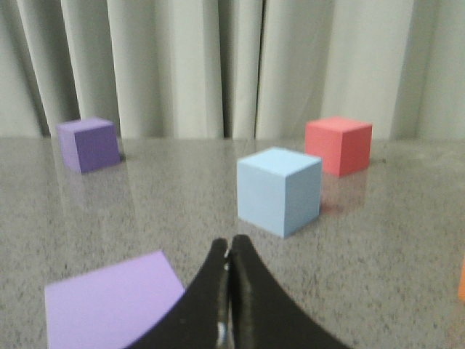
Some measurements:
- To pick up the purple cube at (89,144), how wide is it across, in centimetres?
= 8.2
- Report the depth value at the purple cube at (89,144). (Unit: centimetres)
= 49.7
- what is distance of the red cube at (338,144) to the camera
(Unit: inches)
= 17.9
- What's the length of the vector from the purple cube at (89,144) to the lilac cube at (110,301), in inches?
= 14.4
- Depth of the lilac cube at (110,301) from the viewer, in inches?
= 6.7
